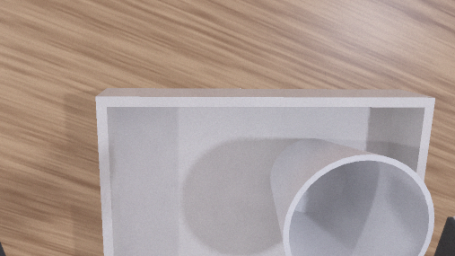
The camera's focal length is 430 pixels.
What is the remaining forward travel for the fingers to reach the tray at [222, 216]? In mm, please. The forward offset of the tray at [222, 216] from the gripper's fingertips along the gripper's pointing direction is 153 mm.
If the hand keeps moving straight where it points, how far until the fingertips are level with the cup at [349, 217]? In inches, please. The axial distance from the jaws to the cup at [349, 217] is 5.4 in.
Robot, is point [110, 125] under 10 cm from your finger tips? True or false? false
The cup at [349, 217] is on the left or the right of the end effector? To center on the cup at [349, 217], the arm must translate right.
